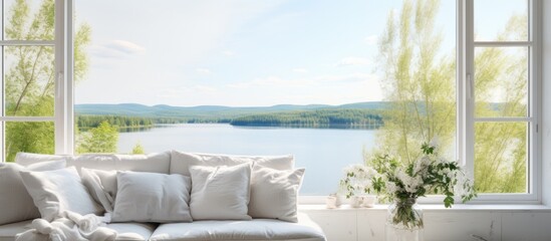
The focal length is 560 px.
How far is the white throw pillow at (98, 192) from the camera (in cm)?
406.2
